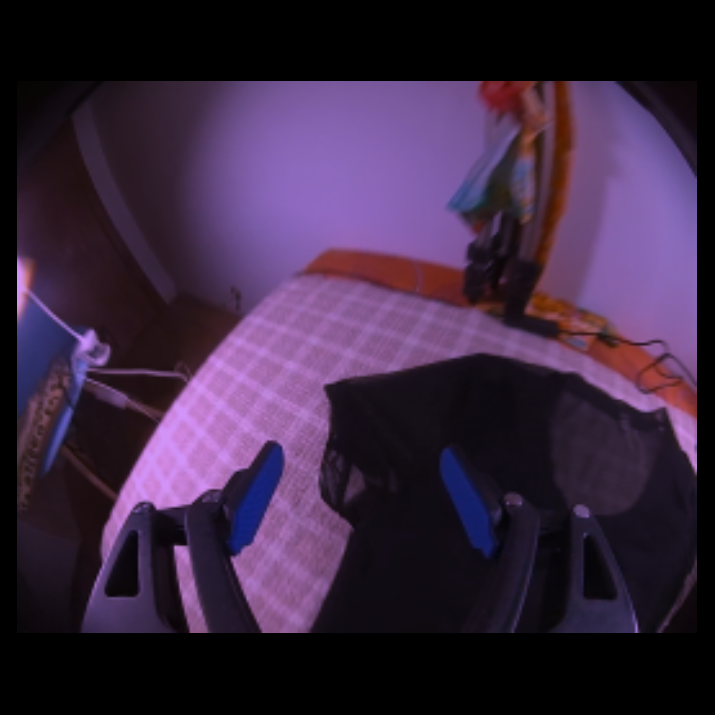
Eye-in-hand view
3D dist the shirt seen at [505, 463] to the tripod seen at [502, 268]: 192 millimetres
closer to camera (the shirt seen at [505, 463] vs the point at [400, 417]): the shirt seen at [505, 463]
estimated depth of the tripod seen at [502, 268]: 228 millimetres
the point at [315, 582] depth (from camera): 146 millimetres
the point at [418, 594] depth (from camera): 126 millimetres
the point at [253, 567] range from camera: 156 millimetres
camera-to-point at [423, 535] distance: 150 millimetres
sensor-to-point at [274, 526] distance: 176 millimetres
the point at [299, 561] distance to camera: 157 millimetres
